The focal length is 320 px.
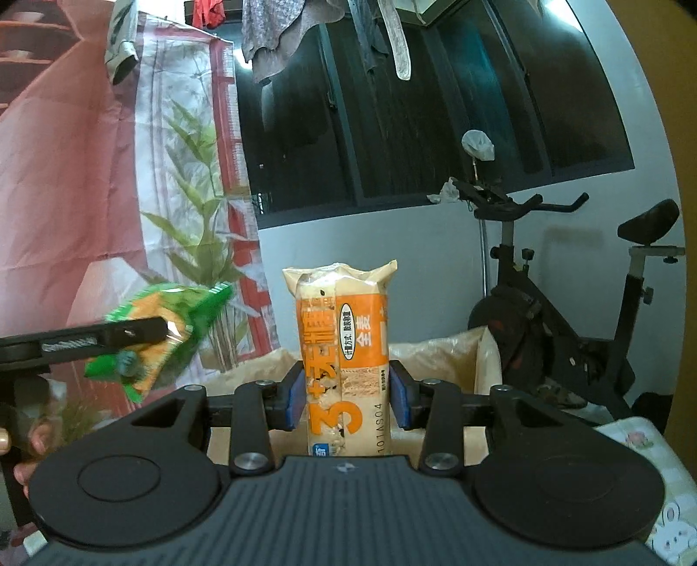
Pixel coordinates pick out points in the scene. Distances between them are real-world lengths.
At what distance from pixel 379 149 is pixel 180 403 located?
1.677 m

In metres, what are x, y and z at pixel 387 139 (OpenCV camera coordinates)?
(0.224, -0.789, 1.584)

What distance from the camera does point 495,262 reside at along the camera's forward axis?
5.144 ft

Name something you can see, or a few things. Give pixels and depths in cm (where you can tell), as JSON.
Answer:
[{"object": "checked tablecloth", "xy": [669, 501]}, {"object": "open cardboard box", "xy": [440, 365], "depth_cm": 36.4}, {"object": "exercise bike", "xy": [546, 311], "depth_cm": 104.5}, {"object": "dark window", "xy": [435, 109]}]

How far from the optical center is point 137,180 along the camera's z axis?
0.603 metres

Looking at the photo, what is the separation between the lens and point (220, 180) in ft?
2.704

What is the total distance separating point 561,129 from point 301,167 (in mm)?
1239

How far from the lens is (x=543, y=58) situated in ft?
3.328

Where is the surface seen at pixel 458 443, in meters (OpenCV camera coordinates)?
(0.024, 0.033, 0.061)

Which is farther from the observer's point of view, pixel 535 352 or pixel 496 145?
pixel 496 145

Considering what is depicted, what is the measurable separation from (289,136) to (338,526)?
159.4 cm

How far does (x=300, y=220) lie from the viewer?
1281 millimetres

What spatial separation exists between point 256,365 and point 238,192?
0.635m

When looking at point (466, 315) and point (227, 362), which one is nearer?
point (227, 362)

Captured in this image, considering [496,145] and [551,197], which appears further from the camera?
[496,145]

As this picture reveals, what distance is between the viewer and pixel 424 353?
37.2 centimetres

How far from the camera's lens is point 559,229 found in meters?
1.160

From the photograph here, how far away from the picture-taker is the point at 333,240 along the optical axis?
1318mm
